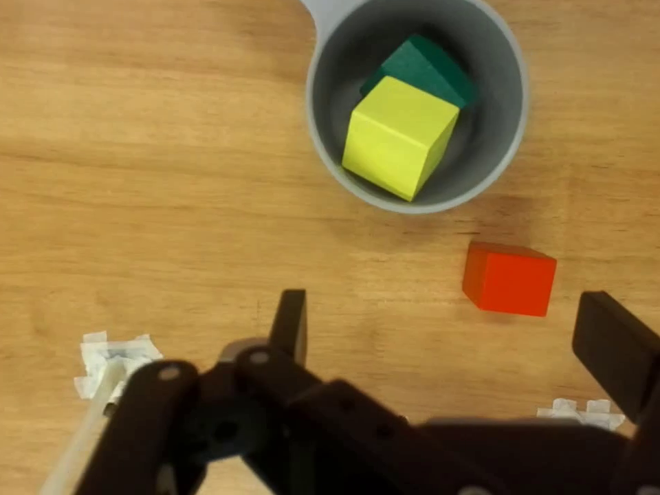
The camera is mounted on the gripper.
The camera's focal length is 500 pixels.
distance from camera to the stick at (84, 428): 223 mm
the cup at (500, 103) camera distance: 209 mm
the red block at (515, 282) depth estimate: 228 mm
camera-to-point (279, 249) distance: 262 mm
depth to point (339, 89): 239 mm
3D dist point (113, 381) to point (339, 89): 185 mm
